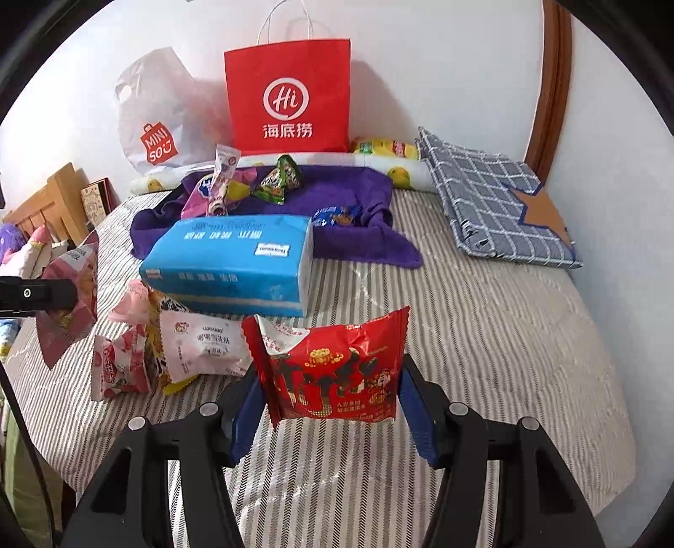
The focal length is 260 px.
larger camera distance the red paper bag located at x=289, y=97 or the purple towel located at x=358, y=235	red paper bag
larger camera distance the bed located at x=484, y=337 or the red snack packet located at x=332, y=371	bed
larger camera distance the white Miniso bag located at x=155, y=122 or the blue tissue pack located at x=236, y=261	white Miniso bag
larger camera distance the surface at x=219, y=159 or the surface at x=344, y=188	surface at x=344, y=188
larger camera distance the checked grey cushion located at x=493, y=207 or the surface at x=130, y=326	checked grey cushion located at x=493, y=207
